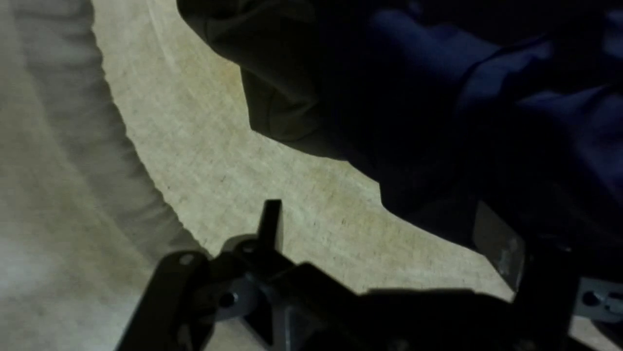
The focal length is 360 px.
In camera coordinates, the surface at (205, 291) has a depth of 4.2 inches.
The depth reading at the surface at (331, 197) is 10.4 inches.
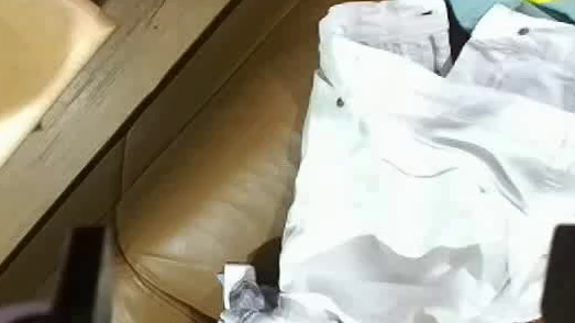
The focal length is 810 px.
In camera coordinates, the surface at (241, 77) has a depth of 35.7 inches.
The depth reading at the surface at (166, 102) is 44.2 inches.
